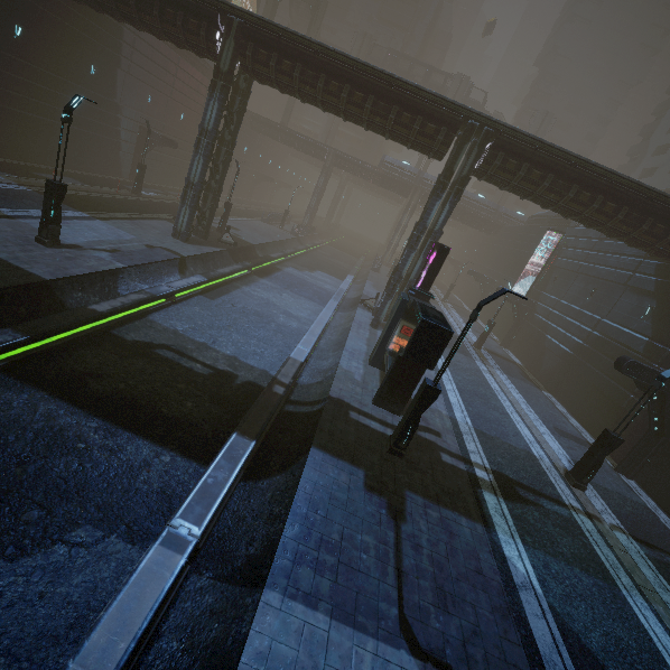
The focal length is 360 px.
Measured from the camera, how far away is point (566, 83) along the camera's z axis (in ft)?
214

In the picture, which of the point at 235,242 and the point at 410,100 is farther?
the point at 235,242

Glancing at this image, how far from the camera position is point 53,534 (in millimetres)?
6324

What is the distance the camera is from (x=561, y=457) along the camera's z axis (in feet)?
52.2

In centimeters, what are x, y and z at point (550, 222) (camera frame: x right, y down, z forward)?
(2246, -1176, 3746)

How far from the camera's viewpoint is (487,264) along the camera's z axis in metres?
50.4

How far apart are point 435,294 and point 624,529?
127ft

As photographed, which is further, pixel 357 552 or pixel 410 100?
pixel 410 100

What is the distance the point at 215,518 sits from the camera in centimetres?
764

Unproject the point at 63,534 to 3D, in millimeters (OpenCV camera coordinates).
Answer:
(-4842, 3557, 6389)

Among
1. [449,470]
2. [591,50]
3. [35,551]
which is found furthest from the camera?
[591,50]

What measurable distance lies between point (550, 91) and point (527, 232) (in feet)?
147

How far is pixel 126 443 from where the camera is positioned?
8634 mm

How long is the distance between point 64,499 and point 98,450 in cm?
133

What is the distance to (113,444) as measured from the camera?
8.47 meters

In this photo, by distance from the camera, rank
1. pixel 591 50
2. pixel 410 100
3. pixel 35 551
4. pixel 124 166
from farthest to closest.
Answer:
pixel 591 50
pixel 124 166
pixel 410 100
pixel 35 551

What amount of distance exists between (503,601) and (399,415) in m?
6.17

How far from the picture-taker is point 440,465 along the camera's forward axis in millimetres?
11360

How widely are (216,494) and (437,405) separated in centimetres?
1051

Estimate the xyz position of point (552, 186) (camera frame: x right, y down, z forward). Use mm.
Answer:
(10975, -7495, 18084)

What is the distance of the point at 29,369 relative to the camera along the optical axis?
9436mm

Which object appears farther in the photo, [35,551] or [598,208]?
[598,208]

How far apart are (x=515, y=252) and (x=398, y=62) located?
43020mm
